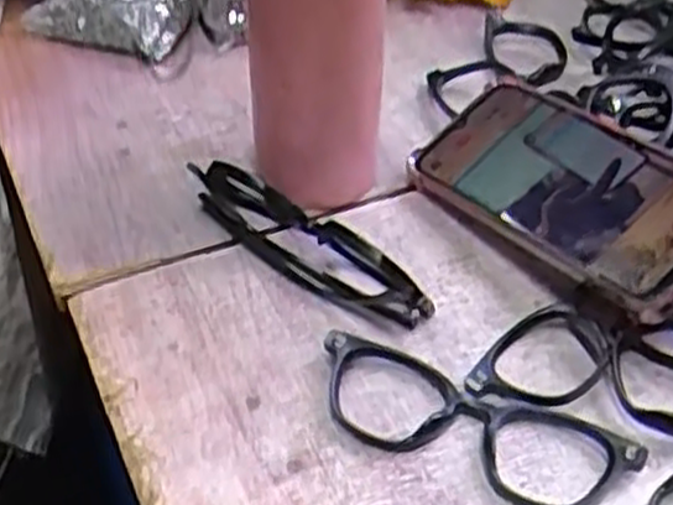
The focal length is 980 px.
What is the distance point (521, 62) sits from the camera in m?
0.619

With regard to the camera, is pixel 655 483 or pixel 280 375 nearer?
pixel 655 483

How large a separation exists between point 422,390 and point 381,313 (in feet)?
0.141

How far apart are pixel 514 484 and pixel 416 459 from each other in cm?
4.1

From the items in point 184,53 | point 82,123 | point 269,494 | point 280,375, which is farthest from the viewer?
point 184,53

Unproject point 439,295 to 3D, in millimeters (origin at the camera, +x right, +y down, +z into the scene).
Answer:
(49, 20, 466)

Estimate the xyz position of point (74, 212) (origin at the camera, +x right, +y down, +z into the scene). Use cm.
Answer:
(-13.4, -2.0, 50.3)

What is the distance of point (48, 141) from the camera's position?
0.555m

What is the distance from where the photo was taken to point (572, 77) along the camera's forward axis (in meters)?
0.606

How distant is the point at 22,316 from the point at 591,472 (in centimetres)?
43.5

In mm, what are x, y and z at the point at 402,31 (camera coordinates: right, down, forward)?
(43, -143, 646)

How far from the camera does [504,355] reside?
44.3cm

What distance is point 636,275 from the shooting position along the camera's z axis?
0.429m

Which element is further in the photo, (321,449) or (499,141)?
(499,141)

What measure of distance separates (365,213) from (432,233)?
0.121 ft

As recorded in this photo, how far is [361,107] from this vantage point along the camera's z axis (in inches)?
18.85

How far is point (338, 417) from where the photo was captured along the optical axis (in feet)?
1.367

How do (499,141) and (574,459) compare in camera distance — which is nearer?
(574,459)

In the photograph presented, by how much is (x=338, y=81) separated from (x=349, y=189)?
0.067 metres

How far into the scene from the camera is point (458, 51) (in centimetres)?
64.2

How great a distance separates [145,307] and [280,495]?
12.3 centimetres

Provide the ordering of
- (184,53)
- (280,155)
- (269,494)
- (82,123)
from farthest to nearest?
(184,53) > (82,123) > (280,155) > (269,494)

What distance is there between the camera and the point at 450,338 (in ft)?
1.479
